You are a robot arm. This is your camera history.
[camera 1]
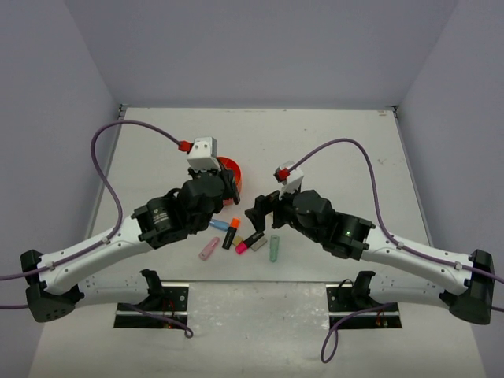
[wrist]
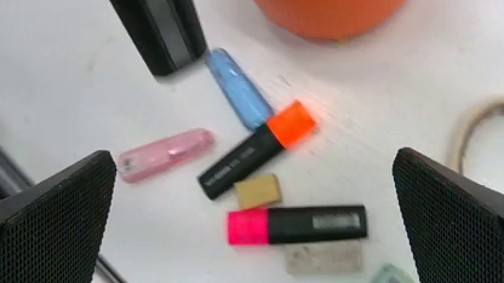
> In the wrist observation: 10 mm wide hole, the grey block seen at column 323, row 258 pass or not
no
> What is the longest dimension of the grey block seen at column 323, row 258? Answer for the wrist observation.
about 55 mm
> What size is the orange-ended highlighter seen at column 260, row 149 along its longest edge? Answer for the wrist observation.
about 105 mm
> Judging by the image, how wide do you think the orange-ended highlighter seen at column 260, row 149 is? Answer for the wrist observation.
about 26 mm
